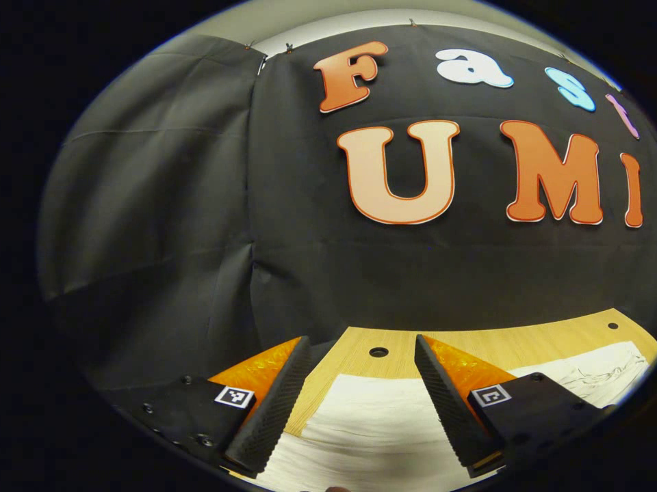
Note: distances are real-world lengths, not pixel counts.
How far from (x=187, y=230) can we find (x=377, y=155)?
0.566 meters

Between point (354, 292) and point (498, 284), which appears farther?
point (354, 292)

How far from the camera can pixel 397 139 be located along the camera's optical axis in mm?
506

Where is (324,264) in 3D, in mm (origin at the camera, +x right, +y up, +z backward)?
(-13, -64, -684)

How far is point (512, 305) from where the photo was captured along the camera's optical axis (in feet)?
1.445

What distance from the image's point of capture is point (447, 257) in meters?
0.514

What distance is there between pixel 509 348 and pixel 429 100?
0.766m

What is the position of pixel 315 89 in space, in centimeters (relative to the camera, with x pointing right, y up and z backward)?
(-7.8, 63.4, -59.2)

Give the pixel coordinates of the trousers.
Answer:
(368,424)

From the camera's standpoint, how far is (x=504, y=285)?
447mm

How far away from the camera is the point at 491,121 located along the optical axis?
357 millimetres

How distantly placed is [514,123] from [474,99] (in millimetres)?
130

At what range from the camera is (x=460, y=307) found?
0.522 metres

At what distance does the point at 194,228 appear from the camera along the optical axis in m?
0.526

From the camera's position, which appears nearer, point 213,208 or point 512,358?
point 512,358

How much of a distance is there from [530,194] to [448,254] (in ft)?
0.971

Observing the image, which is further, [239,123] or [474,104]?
[239,123]

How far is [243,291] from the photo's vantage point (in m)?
0.642
